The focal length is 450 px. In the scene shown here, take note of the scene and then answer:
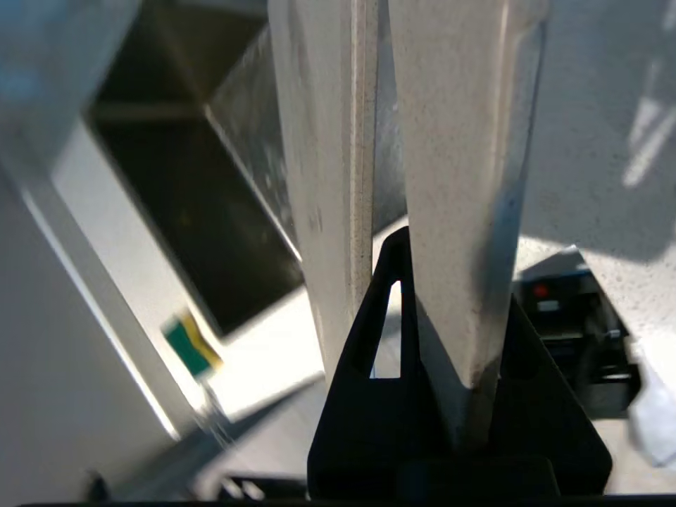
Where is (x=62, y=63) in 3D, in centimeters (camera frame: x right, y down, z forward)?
(-42.6, -29.7, 75.0)

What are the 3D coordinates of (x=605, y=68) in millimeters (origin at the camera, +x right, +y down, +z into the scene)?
(198, -137, 316)

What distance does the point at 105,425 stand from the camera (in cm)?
73.9

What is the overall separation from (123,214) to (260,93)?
30.5 centimetres

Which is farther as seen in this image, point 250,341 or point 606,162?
point 250,341

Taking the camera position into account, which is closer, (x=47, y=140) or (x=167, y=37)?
(x=167, y=37)

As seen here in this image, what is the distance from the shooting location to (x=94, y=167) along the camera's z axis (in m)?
0.782

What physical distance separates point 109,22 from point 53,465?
0.625 metres

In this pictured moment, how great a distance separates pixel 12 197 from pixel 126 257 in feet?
0.792

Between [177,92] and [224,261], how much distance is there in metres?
0.311

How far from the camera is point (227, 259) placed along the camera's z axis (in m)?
0.790

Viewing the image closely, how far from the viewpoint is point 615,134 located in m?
0.323

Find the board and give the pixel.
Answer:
(460, 140)

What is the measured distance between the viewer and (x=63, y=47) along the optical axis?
734mm

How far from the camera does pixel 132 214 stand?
751 millimetres

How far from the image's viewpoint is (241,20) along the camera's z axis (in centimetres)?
70.5

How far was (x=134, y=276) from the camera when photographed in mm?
795

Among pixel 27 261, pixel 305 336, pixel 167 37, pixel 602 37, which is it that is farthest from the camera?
pixel 27 261
